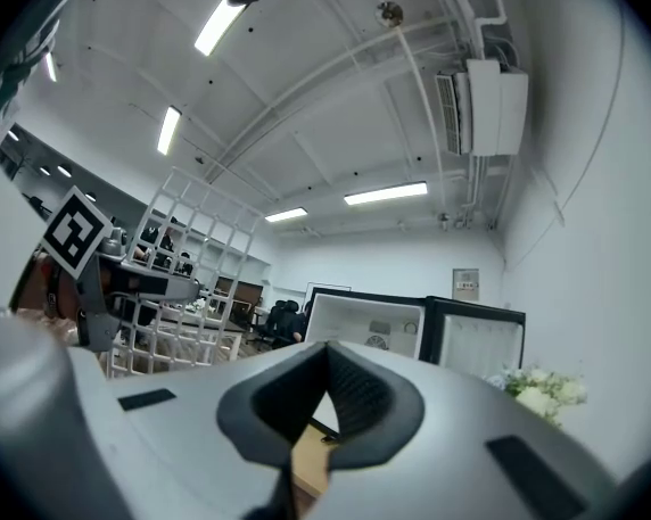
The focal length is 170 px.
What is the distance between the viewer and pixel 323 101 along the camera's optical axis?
1638mm

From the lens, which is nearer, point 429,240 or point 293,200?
point 429,240

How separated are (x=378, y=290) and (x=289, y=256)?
2916 millimetres

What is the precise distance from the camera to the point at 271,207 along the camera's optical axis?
4.224 meters

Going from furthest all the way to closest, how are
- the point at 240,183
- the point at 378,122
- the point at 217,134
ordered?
the point at 240,183, the point at 217,134, the point at 378,122

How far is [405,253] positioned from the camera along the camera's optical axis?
3.314m

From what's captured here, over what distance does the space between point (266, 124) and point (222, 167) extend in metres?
1.352

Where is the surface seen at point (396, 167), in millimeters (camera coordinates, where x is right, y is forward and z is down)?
(1162, 2453, -1500)

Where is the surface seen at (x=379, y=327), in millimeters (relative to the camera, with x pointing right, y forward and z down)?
(215, 647, 271)

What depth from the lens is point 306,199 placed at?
11.514ft

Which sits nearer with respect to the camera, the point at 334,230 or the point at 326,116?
the point at 326,116

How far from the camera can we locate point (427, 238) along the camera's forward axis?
3.155m

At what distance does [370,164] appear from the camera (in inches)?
99.92

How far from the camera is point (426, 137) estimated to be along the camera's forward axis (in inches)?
71.21

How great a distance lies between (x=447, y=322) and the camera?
1.097 ft

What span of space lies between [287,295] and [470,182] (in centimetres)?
473.7

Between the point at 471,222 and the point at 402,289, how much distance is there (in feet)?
6.205

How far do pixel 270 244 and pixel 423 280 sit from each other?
4.418m

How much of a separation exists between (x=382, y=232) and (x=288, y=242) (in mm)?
3015

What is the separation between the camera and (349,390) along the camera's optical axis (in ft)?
0.260

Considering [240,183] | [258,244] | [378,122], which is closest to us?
[378,122]

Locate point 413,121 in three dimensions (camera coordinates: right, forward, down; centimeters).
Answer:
(113.5, 166.8, -177.9)
